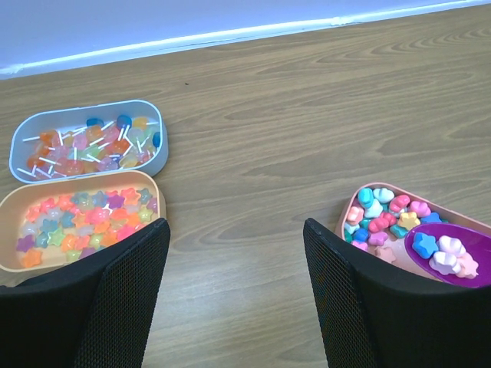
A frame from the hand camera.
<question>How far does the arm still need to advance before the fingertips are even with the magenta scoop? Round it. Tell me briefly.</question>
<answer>Around 6 cm to go.</answer>
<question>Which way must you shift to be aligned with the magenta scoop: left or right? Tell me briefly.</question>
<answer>Hmm, right.</answer>
